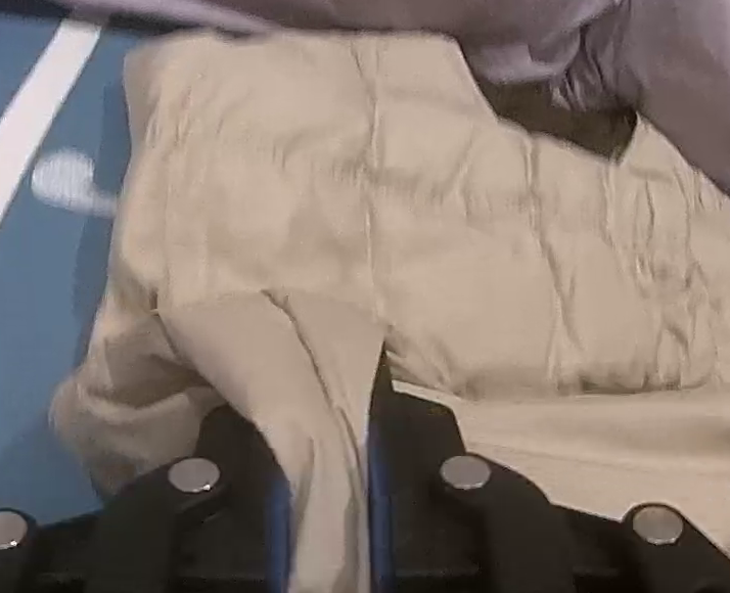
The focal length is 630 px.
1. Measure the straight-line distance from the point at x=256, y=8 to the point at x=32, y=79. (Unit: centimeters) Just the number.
16.4
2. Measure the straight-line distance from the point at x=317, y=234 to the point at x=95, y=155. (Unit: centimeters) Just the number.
14.1
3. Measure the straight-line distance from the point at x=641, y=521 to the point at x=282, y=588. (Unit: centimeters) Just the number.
4.5
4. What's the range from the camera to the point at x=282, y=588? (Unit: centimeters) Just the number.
6.9
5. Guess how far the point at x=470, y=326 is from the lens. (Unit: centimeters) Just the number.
28.4
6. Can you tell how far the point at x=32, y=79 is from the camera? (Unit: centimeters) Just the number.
32.3
